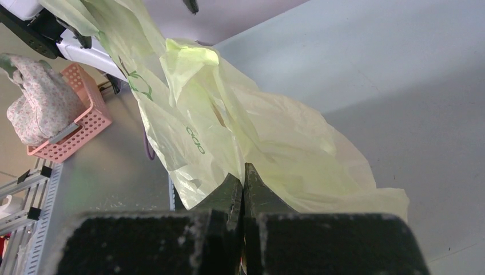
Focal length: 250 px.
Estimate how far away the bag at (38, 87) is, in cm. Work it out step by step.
Real size: about 15.5 cm
Opposite edges: (10, 106), (59, 74)
Size in the image = sqrt((59 - 10)^2 + (106 - 74)^2) = 59 px
Depth = focal length * real size / size in the image = 250 * 15.5 / 59 = 65.7 cm
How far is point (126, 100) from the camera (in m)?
0.751
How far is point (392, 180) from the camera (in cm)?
39.3
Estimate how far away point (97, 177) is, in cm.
62.0
